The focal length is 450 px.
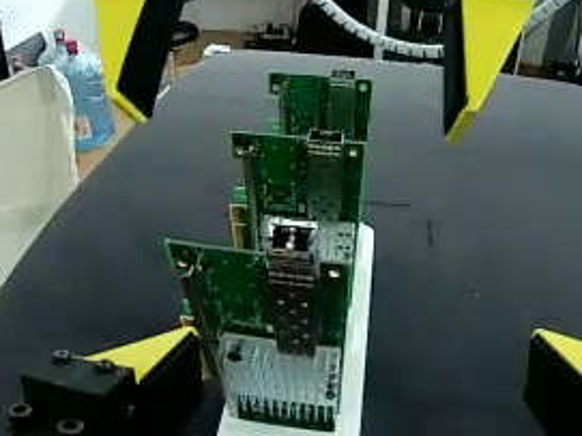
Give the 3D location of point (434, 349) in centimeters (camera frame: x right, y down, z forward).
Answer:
(9.4, 9.1, 28.6)

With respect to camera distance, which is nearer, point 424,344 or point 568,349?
point 568,349

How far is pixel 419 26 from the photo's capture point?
7.260 ft

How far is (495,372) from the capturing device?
266 millimetres

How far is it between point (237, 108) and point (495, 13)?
475mm

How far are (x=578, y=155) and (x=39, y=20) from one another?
2.543 meters

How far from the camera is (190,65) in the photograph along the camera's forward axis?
269.6 cm

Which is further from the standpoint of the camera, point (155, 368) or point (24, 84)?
point (24, 84)

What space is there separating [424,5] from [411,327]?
2.181 metres

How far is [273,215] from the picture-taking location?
238mm

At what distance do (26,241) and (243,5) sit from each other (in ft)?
8.219

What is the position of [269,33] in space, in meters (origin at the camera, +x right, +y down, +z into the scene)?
(-0.179, -1.292, 3.007)

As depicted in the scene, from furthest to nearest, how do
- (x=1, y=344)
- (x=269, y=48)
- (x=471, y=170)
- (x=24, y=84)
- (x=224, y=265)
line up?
(x=269, y=48) → (x=24, y=84) → (x=471, y=170) → (x=1, y=344) → (x=224, y=265)

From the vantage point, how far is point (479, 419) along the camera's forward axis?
24.2 centimetres

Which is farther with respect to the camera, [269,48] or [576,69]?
[269,48]

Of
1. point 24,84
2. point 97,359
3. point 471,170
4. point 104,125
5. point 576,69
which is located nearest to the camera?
point 97,359

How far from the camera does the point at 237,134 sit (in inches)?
8.41

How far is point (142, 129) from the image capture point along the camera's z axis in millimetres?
528

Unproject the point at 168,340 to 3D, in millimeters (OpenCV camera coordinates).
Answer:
(-29, 29, 102)

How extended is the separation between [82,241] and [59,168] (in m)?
0.770

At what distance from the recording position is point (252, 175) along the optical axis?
220 mm

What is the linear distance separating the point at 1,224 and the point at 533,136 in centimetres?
120.5

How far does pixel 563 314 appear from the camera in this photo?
0.295 m
